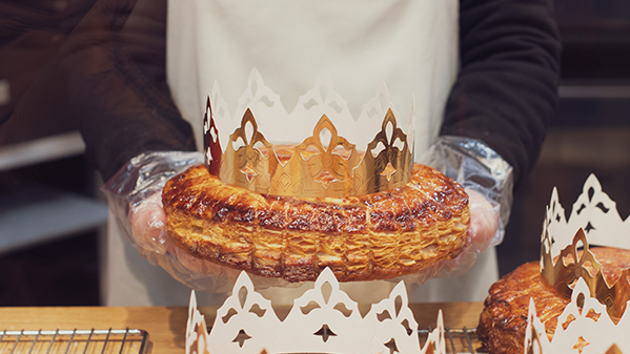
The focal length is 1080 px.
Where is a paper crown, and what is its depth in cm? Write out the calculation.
Position in the image: (308, 143)
Edge pixels: (205, 134), (411, 151)
Apparent size = √((411 - 205)² + (151 - 134)²) = 207 px
Physical size ≈ 18.9 cm
Distance = focal length × physical size / apparent size = 1080 × 18.9 / 207 = 98.6 cm
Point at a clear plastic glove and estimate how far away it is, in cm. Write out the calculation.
Position in the image: (153, 219)
Edge pixels: (127, 164), (203, 290)
Apparent size = √((203 - 127)² + (290 - 164)²) = 147 px
Physical size ≈ 15.0 cm
Distance = focal length × physical size / apparent size = 1080 × 15.0 / 147 = 110.2 cm
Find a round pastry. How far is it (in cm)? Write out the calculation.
Position in the image: (319, 227)
Edge pixels: (167, 223), (466, 231)
Apparent size = √((466 - 167)² + (231 - 223)²) = 299 px
Physical size ≈ 26.4 cm
Distance = focal length × physical size / apparent size = 1080 × 26.4 / 299 = 95.4 cm
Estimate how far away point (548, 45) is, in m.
1.368
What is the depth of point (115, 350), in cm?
105.8
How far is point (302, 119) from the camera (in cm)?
109.7
